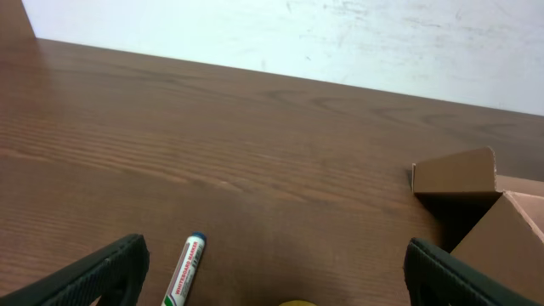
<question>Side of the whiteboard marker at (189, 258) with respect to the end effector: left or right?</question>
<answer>left</answer>
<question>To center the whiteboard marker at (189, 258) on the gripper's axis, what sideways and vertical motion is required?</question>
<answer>0.069 metres left / 0.106 metres down</answer>
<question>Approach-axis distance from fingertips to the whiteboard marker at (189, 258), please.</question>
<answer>0.095 metres</answer>
